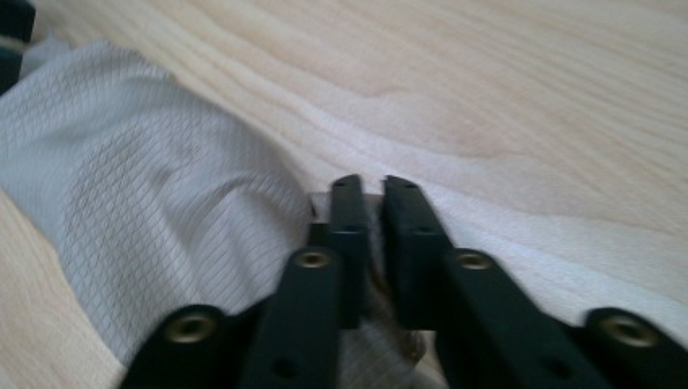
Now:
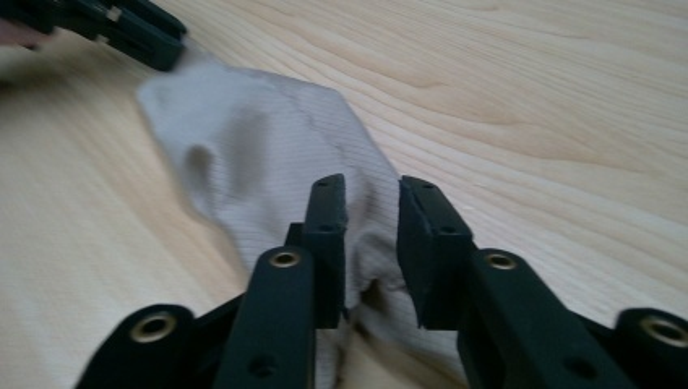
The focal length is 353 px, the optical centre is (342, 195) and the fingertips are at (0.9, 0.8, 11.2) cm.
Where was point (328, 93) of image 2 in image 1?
[232, 117]
